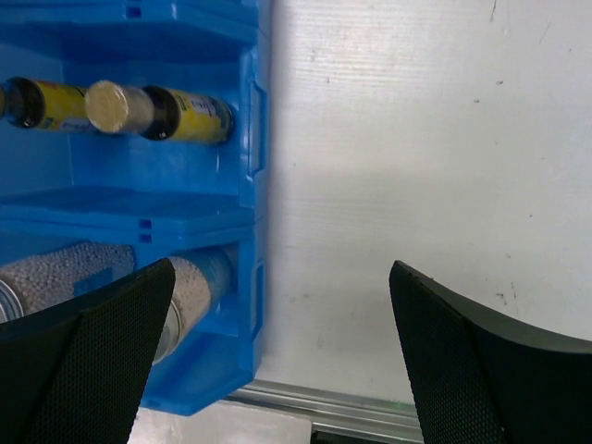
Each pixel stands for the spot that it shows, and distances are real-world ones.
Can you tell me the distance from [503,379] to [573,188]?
0.310 metres

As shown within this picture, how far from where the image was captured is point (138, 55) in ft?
1.058

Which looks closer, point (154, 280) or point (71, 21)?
point (154, 280)

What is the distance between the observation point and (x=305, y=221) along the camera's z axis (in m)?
0.353

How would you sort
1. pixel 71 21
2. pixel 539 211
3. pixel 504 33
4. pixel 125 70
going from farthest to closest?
pixel 125 70
pixel 539 211
pixel 504 33
pixel 71 21

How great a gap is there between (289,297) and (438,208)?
6.62 inches

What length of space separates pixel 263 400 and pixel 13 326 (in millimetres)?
370

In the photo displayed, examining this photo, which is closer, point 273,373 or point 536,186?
point 536,186

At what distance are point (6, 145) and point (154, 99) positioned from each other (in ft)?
0.617

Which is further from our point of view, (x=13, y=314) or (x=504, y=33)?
(x=504, y=33)

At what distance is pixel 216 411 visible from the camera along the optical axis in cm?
41.5

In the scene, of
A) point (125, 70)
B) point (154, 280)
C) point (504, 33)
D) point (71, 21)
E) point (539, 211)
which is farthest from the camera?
point (125, 70)

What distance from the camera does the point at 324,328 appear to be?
372 millimetres

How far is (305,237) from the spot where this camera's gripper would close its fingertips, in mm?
207

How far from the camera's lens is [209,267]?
29.0 centimetres

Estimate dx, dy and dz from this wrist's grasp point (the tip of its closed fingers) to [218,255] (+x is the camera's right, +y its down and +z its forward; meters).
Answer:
(-0.060, 0.008, 0.160)

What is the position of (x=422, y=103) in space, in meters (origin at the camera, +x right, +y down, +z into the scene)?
(0.108, -0.107, 0.310)

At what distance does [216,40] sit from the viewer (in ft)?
0.883

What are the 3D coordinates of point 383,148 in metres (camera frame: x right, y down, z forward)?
(0.078, -0.071, 0.324)

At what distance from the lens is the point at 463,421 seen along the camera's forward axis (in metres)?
0.084

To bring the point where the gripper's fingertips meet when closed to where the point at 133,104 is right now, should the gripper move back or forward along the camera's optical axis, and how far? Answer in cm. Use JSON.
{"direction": "forward", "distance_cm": 6.3}

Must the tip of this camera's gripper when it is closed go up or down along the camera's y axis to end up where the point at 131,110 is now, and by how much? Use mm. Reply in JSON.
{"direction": "up", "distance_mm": 85}

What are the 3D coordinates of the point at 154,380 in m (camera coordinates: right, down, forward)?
(-0.125, 0.135, 0.317)

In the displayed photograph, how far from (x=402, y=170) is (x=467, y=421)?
0.267 m

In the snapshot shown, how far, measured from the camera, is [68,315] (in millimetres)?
87

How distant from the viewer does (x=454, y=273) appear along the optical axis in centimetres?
33.5

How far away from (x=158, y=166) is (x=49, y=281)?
0.476 feet
